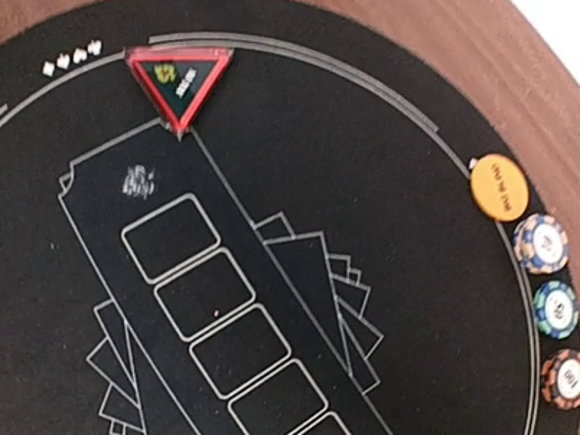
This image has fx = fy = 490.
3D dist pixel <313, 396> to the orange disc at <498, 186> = 19.2 centimeters
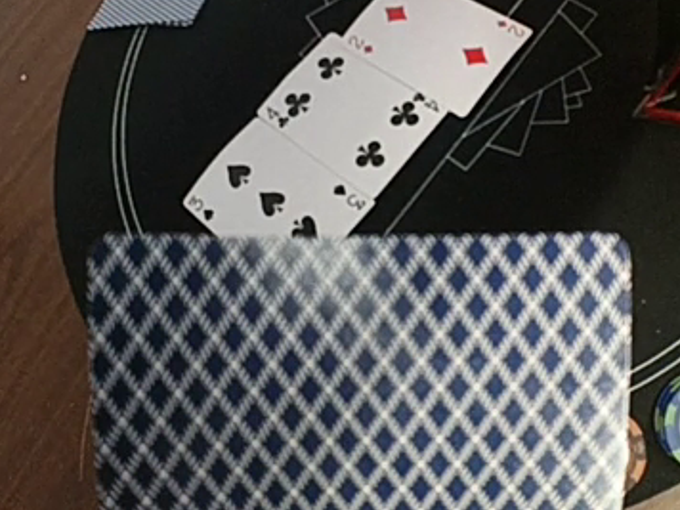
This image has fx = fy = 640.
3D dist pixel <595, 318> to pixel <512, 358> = 1.1 centimeters
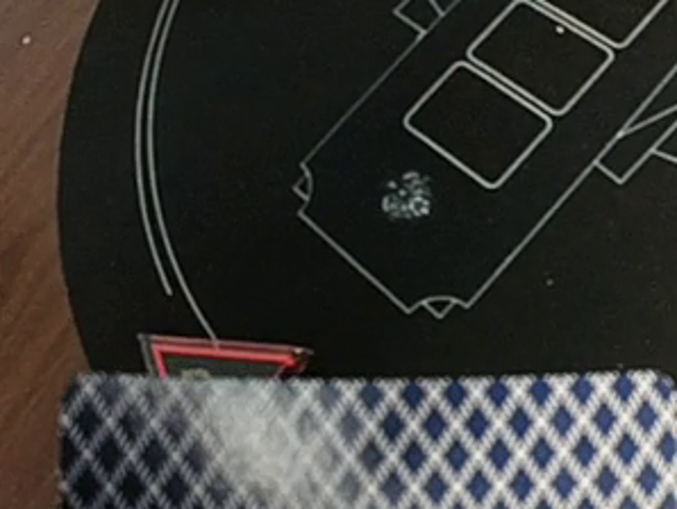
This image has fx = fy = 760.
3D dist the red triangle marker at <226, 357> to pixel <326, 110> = 10.1 centimeters
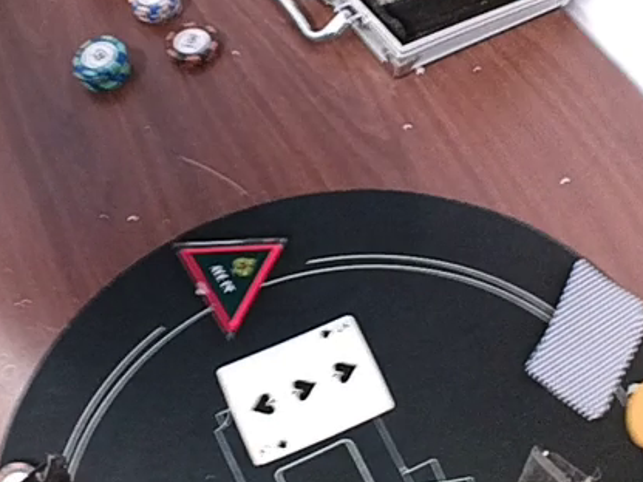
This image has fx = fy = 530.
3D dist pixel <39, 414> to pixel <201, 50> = 28.4 centimeters
